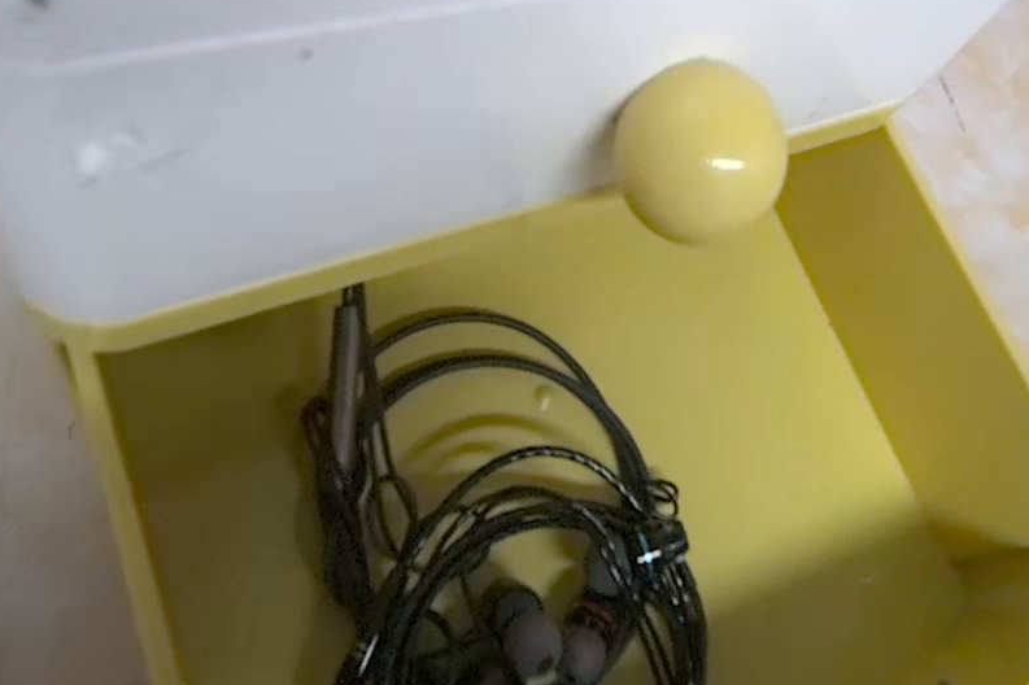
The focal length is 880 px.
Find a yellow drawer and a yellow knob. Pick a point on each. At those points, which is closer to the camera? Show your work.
Yellow drawer: pixel (908, 546), depth ≈ 24.9 cm
Yellow knob: pixel (701, 130), depth ≈ 13.4 cm
Compare the depths: 13.4 < 24.9
Closer: yellow knob
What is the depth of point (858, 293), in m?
0.26
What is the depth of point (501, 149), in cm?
13.6
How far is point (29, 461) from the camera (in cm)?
18.7
